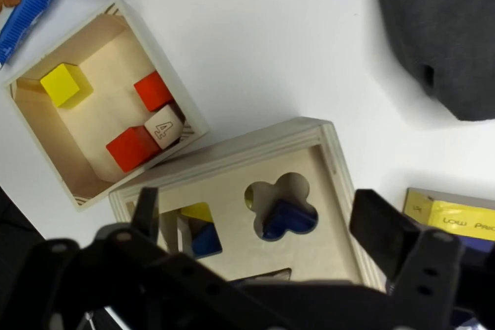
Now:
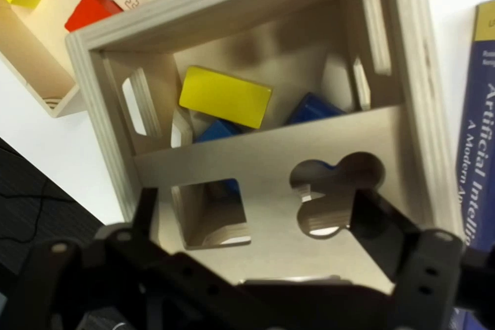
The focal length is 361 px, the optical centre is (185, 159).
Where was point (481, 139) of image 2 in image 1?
hidden
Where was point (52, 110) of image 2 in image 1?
[79, 206]
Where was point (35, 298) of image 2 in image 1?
on the gripper
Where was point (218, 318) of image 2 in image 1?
on the gripper
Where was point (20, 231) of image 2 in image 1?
out of view
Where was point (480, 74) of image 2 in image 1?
hidden
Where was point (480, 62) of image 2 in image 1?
hidden
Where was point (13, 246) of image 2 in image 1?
out of view
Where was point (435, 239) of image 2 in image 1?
on the gripper
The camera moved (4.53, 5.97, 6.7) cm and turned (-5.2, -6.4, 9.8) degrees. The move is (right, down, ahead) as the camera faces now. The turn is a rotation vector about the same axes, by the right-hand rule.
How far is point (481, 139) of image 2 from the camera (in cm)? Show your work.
In image 1: hidden, so can't triangulate
Depth: about 22.7 cm
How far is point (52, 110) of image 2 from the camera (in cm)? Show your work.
In image 1: (79, 206)
Lens distortion: small
Corrected for the turn = (79, 206) rotated by (5.2, 6.4, -9.8) degrees = (129, 186)
Shift in x = 129 - 52 = 77 px
Pixels from centre = 129 - 185 = -56 px
Depth = (focal length * move right - pixels from centre * move ahead) / shift = (361 * 4.53 - (-56) * 6.7) / 77 = (1635.33 - (-375.2)) / 77 = 2010.53 / 77 = 26.1 cm
